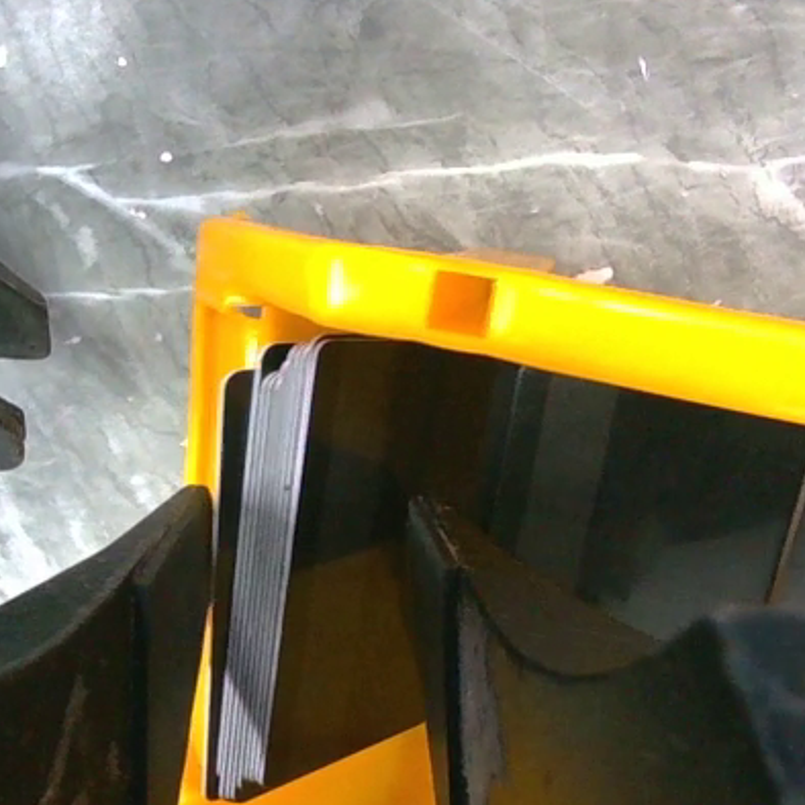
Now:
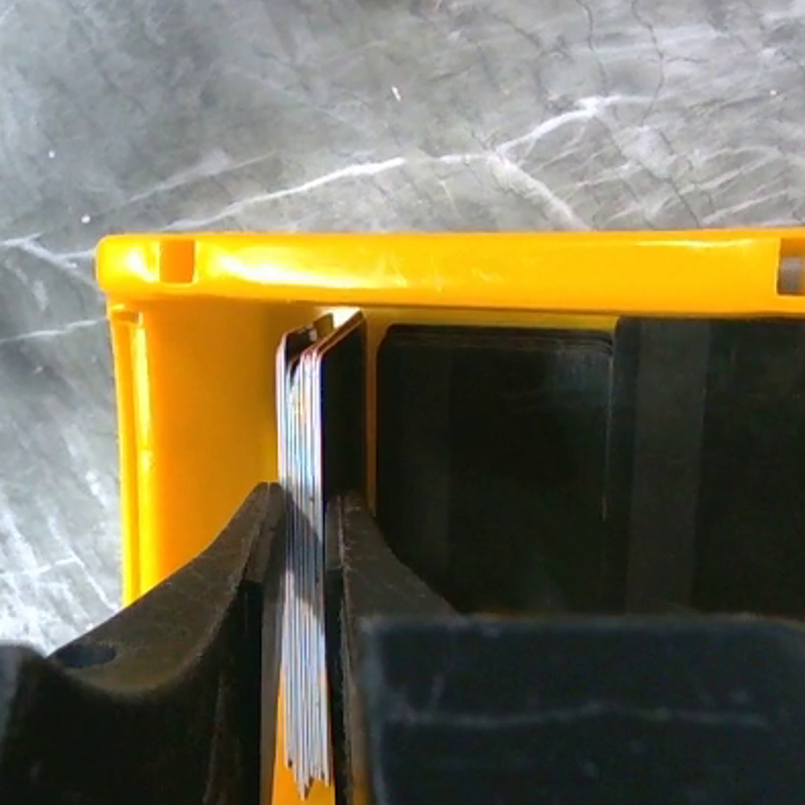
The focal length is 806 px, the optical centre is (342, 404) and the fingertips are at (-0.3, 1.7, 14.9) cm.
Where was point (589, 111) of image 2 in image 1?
out of view
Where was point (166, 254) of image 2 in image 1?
[439, 292]
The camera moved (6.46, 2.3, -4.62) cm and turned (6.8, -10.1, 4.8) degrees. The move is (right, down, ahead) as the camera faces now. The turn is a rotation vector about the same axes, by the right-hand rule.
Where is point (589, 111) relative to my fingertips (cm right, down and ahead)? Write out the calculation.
Match in image 1: out of view, so can't triangulate
Depth ≈ 17.2 cm
Right of the camera = (x − centre x) × depth / focal length = (589 − 342) × 17.2 / 806 = 5.3 cm
Down from the camera = (y − centre y) × depth / focal length = (111 − 404) × 17.2 / 806 = -6.3 cm
Offset = (right, down, depth) − fingertips = (5.3, -6.3, 17.2) − (-0.3, 1.7, 14.9) = (5.6, -8.0, 2.3) cm
Would closing now pinch that exact spot? no
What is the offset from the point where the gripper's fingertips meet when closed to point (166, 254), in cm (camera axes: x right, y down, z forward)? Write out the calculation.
Match in image 1: (439, 292)
Lens distortion: small
Corrected for the turn = (439, 292) rotated by (-6.8, 10.1, -4.8) degrees = (580, 372)
Shift in x = 580 − 166 = 414 px
Pixels from centre = 580 − 342 = 238 px
Depth = (focal length × move right − pixels from centre × move ahead) / shift = (806 × 6.46 − 238 × (-4.62)) / 414 = (5206.76 − (-1099.56)) / 414 = 6306.32 / 414 = 15.2 cm
Right of the camera = (x − centre x) × depth / focal length = (166 − 342) × 15.2 / 806 = -3.3 cm
Down from the camera = (y − centre y) × depth / focal length = (254 − 404) × 15.2 / 806 = -2.8 cm
Offset = (right, down, depth) − fingertips = (-3.3, -2.8, 15.2) − (-0.3, 1.7, 14.9) = (-3.0, -4.5, 0.3) cm
Would closing now pinch that exact spot? no
